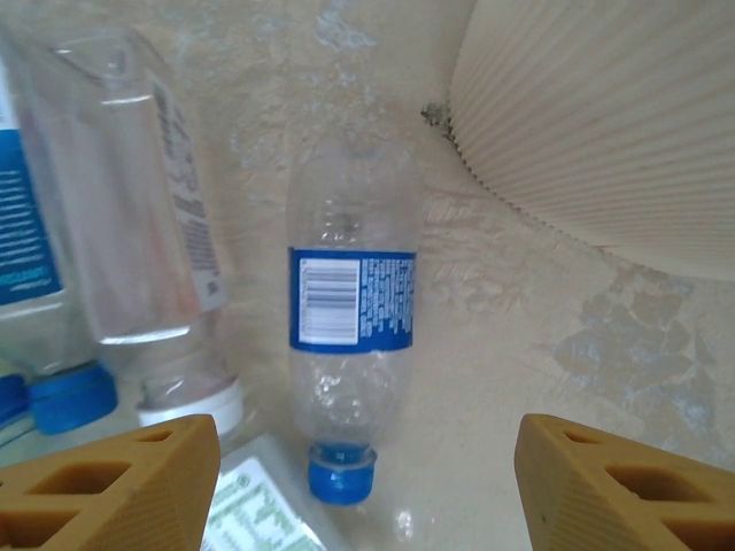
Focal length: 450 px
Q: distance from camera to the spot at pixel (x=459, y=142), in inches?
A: The distance between the lens and the spot at pixel (x=459, y=142) is 9.1in.
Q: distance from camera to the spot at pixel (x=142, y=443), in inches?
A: The distance between the lens and the spot at pixel (x=142, y=443) is 3.0in.
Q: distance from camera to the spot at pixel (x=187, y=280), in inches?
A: The distance between the lens and the spot at pixel (x=187, y=280) is 6.7in.
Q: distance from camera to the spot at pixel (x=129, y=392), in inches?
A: The distance between the lens and the spot at pixel (x=129, y=392) is 8.2in.
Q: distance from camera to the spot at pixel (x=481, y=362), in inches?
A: The distance between the lens and the spot at pixel (x=481, y=362) is 9.6in.
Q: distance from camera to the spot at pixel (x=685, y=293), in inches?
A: The distance between the lens and the spot at pixel (x=685, y=293) is 10.1in.
